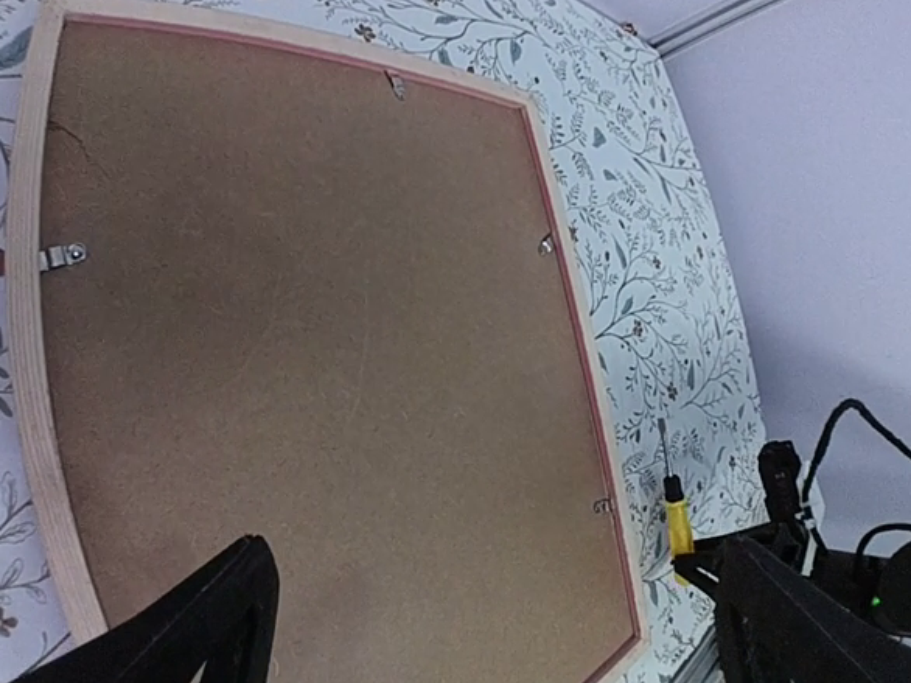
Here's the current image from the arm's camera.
1. Is the metal clip at [64, 255] located at a straight-line distance of at most 4.4 inches from the gripper's fingertips?
(A) No
(B) Yes
(A)
2. With respect to the camera, is the screwdriver at [678, 525] moved farther or closer when it's brought to the metal clip at [64, 255]?
(A) closer
(B) farther
(A)
3. Horizontal position check: is the screwdriver at [678, 525] right or left of the metal clip at [64, 255] in the image?
(A) left
(B) right
(B)
4. Which way in the image, up or down, should the robot move the metal clip at [64, 255] to put it at the screwdriver at [678, 525]?
(A) up
(B) down
(B)
